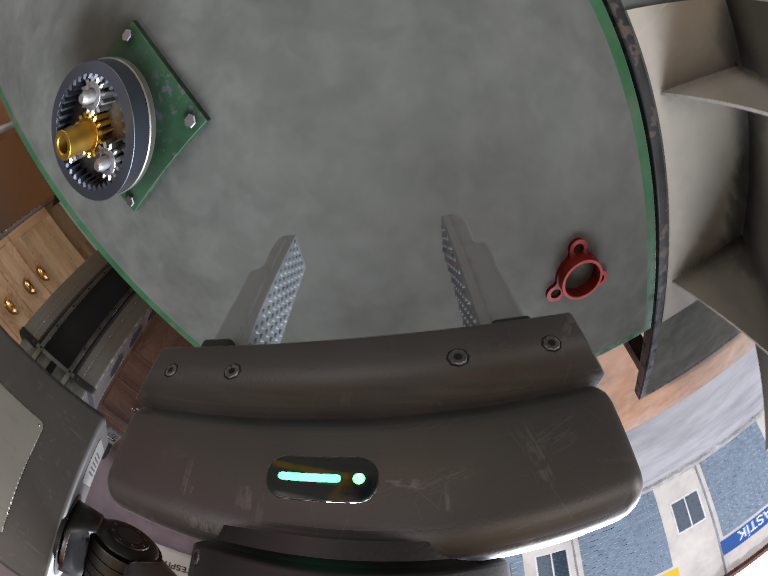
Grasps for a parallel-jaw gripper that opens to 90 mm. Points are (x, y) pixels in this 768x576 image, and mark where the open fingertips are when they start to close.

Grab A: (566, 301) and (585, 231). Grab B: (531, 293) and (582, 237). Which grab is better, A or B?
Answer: A

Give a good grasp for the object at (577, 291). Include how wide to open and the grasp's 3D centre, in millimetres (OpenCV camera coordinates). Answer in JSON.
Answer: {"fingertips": [[562, 304], [594, 236]], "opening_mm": 90, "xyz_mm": [209, -17, 287]}

